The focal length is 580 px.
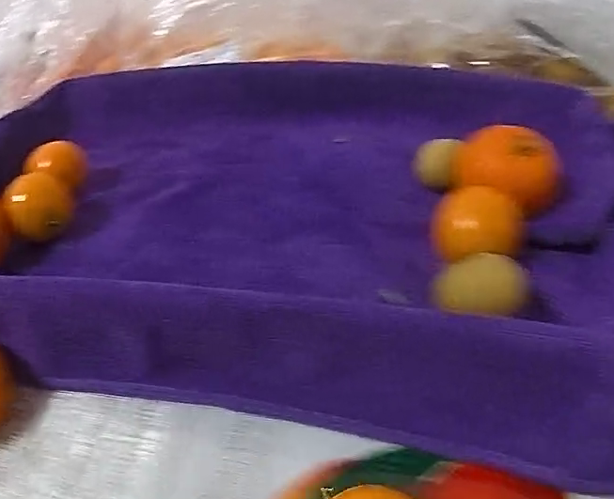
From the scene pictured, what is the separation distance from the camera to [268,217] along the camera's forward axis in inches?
9.75

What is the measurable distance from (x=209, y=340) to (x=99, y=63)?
0.310 meters

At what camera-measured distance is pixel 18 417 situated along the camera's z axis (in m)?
0.177

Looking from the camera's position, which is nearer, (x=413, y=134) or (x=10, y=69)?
(x=413, y=134)

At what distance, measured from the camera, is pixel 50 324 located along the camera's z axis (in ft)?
0.569

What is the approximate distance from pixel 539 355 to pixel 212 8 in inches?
13.51

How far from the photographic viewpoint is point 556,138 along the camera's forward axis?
0.266 m

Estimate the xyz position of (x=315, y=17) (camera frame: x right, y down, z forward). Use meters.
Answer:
(0.001, -0.159, 0.373)

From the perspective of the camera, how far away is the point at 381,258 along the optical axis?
0.711 feet

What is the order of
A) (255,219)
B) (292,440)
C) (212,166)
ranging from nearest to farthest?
(292,440), (255,219), (212,166)

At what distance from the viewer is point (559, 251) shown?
8.10 inches

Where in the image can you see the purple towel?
[280, 281]

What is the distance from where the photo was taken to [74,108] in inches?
13.93

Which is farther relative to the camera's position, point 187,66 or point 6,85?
point 6,85

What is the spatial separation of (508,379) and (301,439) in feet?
0.201

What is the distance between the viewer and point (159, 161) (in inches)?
12.08

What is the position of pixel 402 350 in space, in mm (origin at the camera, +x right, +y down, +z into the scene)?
(24, 25, 145)

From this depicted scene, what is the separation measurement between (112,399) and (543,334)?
134mm
